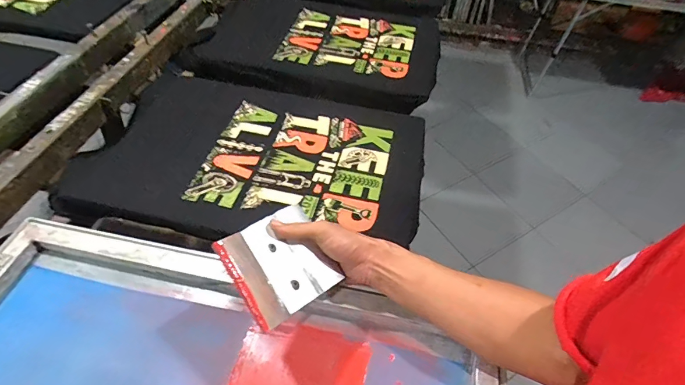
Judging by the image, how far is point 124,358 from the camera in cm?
48.7

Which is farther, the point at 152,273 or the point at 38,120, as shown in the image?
the point at 38,120

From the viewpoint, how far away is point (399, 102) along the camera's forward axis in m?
1.003

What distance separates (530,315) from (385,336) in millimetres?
179

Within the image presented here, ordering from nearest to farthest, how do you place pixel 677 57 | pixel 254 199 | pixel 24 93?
pixel 254 199
pixel 24 93
pixel 677 57

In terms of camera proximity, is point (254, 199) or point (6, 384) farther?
point (254, 199)

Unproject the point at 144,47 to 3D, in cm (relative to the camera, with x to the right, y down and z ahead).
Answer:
(-48.0, -35.1, 94.9)

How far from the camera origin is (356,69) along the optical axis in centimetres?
99.7

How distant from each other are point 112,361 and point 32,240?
24.6 centimetres

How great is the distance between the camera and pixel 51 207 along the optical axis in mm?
734

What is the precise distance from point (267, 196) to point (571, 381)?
20.59 inches

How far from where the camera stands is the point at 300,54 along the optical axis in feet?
3.388

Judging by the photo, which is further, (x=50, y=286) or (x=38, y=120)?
(x=38, y=120)

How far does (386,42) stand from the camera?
1.085 m

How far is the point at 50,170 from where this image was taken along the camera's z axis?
732mm

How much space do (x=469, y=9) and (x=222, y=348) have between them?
2.459 meters

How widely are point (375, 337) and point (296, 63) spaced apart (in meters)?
0.745

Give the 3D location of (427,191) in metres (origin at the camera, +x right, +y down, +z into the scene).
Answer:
(0.441, -0.005, 2.021)

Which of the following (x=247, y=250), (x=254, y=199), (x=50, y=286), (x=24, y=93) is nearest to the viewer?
(x=247, y=250)

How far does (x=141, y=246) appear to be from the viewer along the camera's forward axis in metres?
0.573

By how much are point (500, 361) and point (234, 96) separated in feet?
2.635

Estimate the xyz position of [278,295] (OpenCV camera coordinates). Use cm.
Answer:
(-7.1, 11.4, 43.3)

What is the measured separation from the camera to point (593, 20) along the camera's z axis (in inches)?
91.18
